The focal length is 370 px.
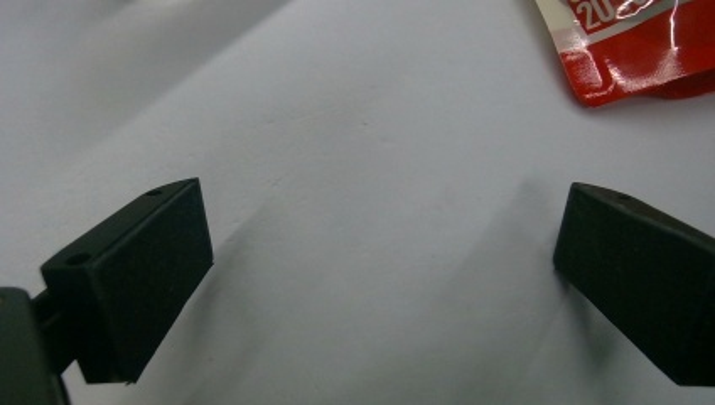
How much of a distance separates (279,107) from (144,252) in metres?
0.071

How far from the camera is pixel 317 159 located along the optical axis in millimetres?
115

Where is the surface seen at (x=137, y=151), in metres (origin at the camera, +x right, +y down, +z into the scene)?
(-0.073, -0.017, 0.121)

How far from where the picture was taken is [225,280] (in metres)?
0.103

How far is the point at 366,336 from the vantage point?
0.095 metres

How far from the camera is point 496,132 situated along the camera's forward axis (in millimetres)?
115

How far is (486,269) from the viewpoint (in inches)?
3.92

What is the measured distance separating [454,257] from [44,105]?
151mm

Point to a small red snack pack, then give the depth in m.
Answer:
(641, 51), 0.110 m

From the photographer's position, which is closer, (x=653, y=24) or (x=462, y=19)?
(x=653, y=24)

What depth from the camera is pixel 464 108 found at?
4.69 inches

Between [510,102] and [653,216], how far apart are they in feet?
0.210

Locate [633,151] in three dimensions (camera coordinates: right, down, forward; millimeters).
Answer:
(84, -16, 110)

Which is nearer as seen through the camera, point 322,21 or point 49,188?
point 49,188

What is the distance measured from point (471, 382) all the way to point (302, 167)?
75 millimetres

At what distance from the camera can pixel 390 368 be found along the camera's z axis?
0.301ft

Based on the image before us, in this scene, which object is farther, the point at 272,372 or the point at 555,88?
the point at 555,88

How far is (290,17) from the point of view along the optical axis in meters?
0.139
